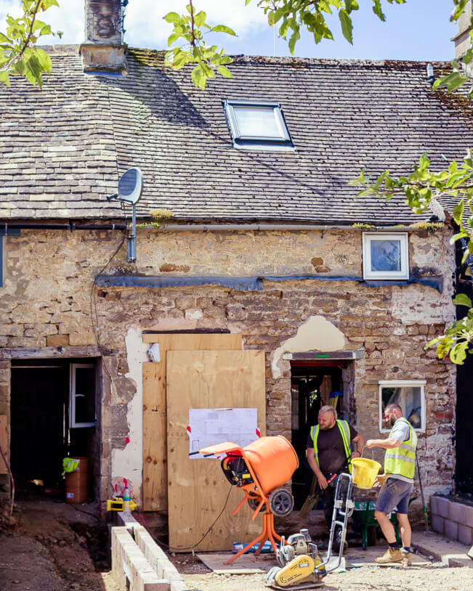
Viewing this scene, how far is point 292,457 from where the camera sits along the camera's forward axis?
36.4 feet

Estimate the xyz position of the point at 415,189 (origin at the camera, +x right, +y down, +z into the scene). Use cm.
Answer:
(107, -63, 513)

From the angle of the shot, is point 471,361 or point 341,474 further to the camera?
point 471,361

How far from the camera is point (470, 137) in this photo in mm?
16204

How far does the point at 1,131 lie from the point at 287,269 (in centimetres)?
538

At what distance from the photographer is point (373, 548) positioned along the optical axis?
12490 mm

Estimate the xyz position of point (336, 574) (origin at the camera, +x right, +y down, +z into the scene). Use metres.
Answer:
(1.20, 3.38, 10.36)

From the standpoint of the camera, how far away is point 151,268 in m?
13.3

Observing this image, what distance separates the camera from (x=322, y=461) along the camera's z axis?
12.1m

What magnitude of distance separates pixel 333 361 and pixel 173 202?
12.0 feet

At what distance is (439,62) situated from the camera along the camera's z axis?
18.4 meters

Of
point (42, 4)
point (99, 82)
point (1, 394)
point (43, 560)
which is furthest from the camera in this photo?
point (99, 82)

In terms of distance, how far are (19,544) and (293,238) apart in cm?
614

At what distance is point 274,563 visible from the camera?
37.5ft

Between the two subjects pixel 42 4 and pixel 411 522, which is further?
pixel 411 522

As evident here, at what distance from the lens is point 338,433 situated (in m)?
12.1

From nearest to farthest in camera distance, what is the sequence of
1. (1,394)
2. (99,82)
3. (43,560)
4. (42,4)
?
1. (42,4)
2. (43,560)
3. (1,394)
4. (99,82)

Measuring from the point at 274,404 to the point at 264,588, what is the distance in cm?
414

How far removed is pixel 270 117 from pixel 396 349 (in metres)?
5.22

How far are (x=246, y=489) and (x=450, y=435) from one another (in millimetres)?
4526

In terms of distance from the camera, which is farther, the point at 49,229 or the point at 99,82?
the point at 99,82

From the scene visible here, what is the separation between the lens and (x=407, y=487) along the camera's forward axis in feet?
37.0

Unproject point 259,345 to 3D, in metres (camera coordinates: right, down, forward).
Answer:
(0.36, 0.78, 13.54)
